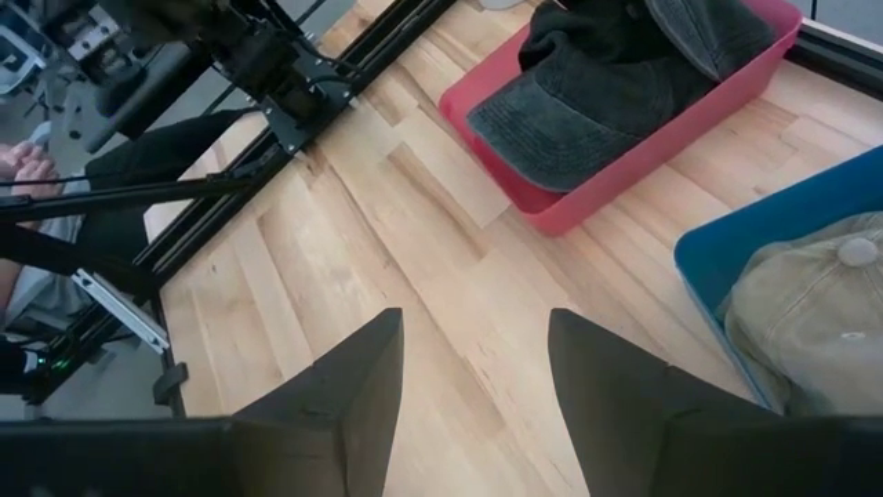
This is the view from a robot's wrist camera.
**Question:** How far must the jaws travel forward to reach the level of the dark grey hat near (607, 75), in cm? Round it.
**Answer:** 30 centimeters

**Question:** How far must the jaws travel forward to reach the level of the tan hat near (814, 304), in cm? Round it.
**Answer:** 14 centimeters

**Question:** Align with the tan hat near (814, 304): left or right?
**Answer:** Right

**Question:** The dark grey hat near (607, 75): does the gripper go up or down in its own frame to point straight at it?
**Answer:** Up

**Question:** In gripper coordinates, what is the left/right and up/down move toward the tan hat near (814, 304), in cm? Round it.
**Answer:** Right: 21 centimeters / down: 6 centimeters

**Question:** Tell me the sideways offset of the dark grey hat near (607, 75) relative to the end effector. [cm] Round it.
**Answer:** Right: 13 centimeters

